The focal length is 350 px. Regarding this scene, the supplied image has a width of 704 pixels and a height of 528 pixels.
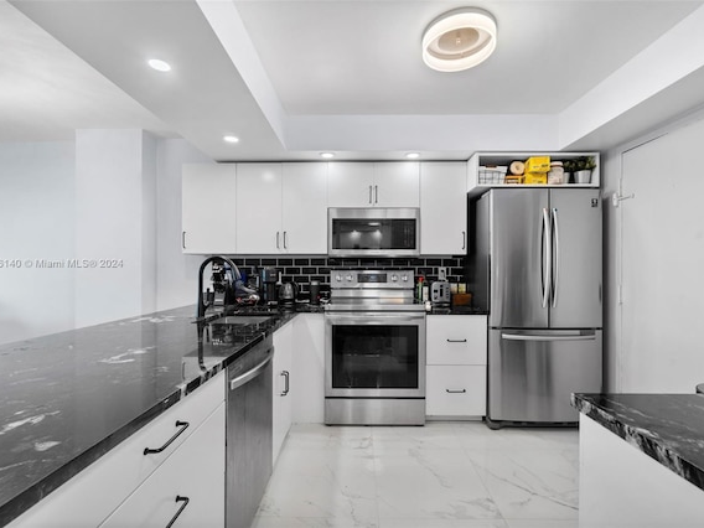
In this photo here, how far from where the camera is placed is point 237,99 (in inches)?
79.2

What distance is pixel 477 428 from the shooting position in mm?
2787

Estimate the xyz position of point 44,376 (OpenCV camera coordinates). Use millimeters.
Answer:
(-921, 336, 1080)

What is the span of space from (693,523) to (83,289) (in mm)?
4252

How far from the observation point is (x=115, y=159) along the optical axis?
3421 millimetres

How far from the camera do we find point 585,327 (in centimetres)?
273

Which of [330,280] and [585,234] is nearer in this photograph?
[585,234]

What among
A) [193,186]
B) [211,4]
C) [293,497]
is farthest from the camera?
[193,186]

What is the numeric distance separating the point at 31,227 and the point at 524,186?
483 centimetres

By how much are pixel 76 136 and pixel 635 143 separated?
191 inches

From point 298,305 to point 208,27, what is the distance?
86.8 inches

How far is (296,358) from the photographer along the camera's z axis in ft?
9.47

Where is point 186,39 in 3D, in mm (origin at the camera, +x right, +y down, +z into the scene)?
(-671, -915, 1453)

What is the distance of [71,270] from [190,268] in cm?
130

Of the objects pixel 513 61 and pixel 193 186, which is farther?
pixel 193 186

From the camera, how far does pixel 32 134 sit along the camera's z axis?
355 centimetres

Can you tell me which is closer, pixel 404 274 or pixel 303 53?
pixel 303 53

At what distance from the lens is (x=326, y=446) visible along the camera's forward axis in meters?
2.50

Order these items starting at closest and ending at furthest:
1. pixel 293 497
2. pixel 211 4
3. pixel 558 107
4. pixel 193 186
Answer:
pixel 211 4 → pixel 293 497 → pixel 558 107 → pixel 193 186

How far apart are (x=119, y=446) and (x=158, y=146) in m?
3.56

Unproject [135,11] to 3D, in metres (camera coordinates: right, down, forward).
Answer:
(-0.78, -0.91, 1.30)

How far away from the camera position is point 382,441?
8.45ft

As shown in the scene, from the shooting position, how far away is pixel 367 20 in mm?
1771
